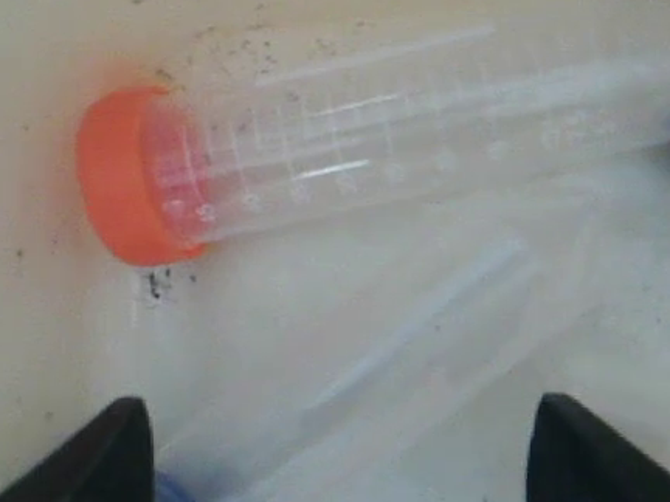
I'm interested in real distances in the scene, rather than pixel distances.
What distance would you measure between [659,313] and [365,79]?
73 mm

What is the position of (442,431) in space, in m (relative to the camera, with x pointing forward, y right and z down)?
(0.158, 0.022, 0.037)

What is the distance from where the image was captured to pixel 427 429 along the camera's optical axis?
0.158 m

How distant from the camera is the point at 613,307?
15.0 centimetres

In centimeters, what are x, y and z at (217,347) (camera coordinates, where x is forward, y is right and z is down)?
(16.7, -2.5, 2.1)

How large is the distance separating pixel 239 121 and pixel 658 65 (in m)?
0.080

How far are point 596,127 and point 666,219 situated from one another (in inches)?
0.88

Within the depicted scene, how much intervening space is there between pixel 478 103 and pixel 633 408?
6.7 cm

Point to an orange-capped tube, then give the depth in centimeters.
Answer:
[379,141], 15.0 centimeters

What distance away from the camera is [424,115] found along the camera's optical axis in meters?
0.148

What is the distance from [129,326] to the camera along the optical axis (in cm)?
16.9

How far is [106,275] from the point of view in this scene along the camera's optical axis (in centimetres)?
16.6

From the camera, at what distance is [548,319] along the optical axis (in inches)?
6.00

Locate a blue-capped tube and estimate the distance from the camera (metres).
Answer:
(363, 375), 0.161 metres

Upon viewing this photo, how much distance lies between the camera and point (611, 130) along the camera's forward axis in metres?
0.146

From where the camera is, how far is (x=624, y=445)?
0.330ft
